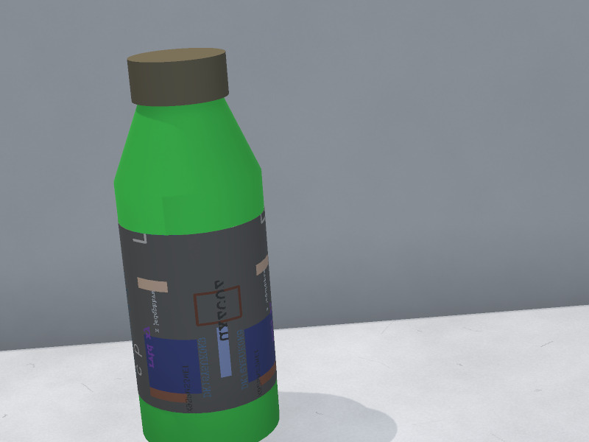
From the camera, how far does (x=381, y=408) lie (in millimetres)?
348

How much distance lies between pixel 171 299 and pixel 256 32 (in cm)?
13.1

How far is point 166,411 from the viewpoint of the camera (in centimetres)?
32.4

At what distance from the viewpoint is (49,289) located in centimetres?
42.1

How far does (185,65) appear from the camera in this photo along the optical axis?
0.298m

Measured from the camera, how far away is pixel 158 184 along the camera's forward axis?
0.988 ft

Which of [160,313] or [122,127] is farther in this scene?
[122,127]

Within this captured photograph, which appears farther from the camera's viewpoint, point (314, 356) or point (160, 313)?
point (314, 356)

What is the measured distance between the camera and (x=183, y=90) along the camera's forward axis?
0.299m

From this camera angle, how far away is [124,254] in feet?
1.044

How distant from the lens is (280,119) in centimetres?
40.6

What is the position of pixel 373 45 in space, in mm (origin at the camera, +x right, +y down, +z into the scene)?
(31, -69, 399)

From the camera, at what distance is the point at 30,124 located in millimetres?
401

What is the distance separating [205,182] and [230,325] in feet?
0.151

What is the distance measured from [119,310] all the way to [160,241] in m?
0.129

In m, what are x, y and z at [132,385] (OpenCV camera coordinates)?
(-0.060, 0.061, 0.377)

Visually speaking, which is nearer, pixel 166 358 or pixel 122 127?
pixel 166 358

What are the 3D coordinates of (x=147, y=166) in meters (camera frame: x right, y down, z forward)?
(-0.044, -0.016, 0.303)

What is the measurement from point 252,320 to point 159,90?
77 mm

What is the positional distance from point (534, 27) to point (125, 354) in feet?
0.677

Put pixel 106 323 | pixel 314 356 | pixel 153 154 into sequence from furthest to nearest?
pixel 106 323 > pixel 314 356 > pixel 153 154

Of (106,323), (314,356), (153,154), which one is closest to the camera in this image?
(153,154)

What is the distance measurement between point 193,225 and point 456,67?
0.151m
